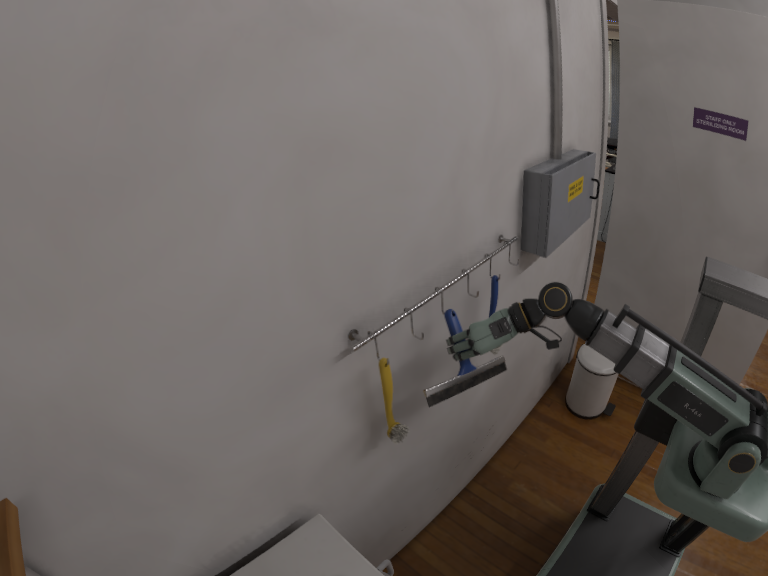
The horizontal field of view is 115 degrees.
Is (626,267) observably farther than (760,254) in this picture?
Yes

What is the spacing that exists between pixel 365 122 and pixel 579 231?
134.0cm

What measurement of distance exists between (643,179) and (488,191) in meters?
1.140

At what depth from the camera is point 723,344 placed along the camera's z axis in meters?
1.391

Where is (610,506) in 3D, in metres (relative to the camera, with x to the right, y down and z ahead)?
(0.821, 0.792, 1.066)

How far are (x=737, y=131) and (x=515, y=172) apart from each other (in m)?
1.149

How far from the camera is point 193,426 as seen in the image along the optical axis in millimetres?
545

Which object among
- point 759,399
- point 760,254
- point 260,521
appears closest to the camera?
point 759,399

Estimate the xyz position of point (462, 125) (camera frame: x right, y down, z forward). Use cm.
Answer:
(17.1, -35.5, 77.6)

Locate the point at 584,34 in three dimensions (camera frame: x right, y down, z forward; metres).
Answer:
(0.773, -0.977, 1.112)

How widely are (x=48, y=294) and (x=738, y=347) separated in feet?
7.894

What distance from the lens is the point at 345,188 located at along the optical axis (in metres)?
0.619

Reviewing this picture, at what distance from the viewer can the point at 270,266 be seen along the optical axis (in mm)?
567

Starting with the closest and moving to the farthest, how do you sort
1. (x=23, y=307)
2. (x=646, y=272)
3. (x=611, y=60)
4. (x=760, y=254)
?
1. (x=23, y=307)
2. (x=760, y=254)
3. (x=646, y=272)
4. (x=611, y=60)

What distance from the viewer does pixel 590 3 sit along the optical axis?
1.096 meters

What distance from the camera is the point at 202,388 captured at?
54.1 cm

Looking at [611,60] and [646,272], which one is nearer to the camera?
[646,272]

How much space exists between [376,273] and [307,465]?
0.448 meters

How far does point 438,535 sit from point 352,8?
1790mm

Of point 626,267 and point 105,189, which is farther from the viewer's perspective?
point 626,267

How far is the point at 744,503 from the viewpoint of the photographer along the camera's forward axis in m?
0.457

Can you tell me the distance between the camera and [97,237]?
371mm

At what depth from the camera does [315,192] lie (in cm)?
58.1
